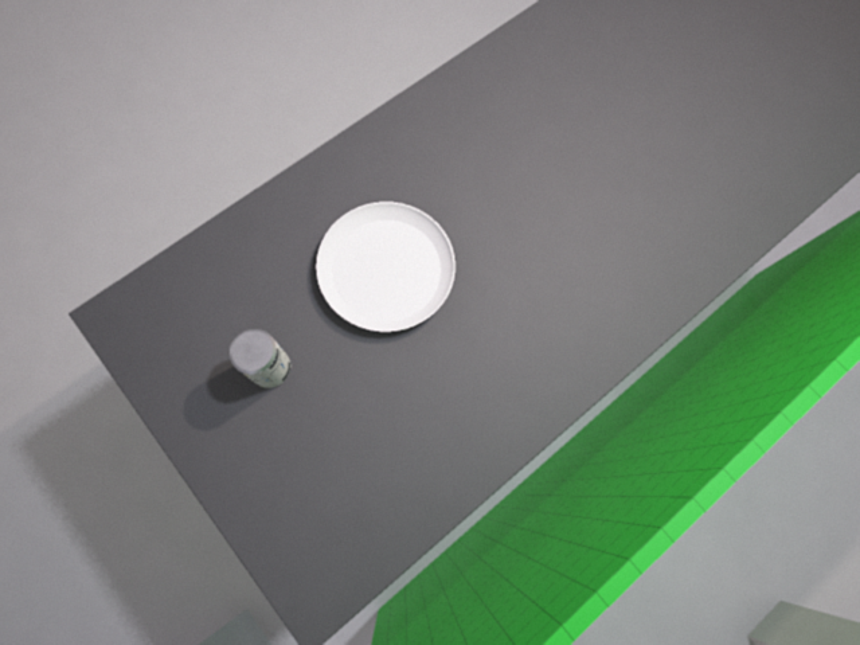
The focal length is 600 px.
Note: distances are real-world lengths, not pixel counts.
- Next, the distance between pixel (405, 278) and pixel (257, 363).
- 29.2 centimeters
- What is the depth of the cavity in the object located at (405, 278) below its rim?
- 2.3 centimeters
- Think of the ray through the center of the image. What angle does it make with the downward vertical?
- 16°
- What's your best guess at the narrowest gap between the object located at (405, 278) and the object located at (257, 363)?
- 10.3 centimeters
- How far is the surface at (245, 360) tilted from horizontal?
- 1°
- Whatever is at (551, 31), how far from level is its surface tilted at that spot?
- 0°
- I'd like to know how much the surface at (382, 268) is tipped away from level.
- 0°
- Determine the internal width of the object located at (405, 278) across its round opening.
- 22.4 centimeters
